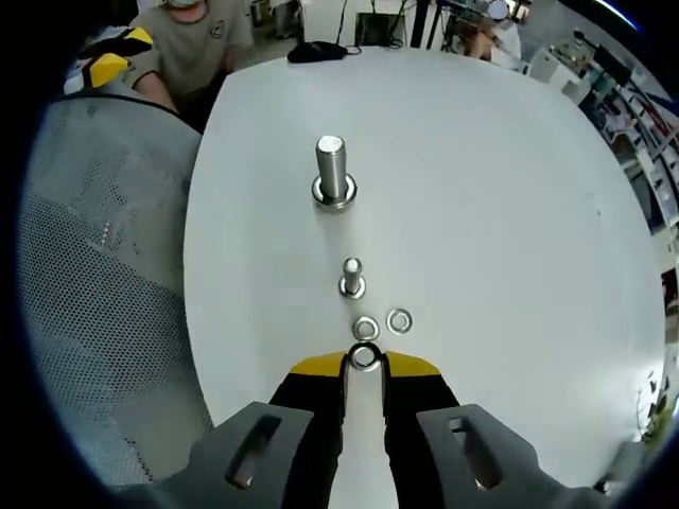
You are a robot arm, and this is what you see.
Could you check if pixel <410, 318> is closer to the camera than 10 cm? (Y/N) N
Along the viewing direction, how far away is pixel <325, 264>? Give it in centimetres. ~17.7 cm
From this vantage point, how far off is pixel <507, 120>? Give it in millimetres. ~259 mm
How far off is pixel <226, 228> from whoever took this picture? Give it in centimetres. ~18.6 cm
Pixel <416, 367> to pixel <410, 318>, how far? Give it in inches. ~3.1 in
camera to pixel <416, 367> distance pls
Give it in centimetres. ~8.6 cm
